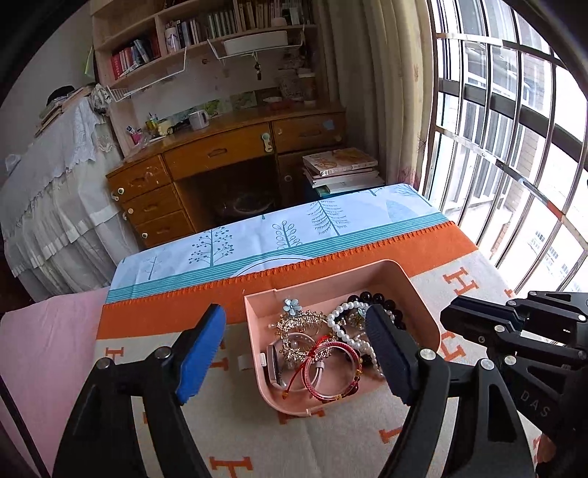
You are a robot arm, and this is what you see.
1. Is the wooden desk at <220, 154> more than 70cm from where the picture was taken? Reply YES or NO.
YES
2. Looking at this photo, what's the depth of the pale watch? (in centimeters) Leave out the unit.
19.9
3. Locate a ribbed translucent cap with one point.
Not in the image
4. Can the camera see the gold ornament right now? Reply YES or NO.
YES
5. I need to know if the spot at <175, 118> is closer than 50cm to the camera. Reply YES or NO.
NO
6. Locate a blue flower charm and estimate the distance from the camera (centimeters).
<291, 304>, 24.8cm
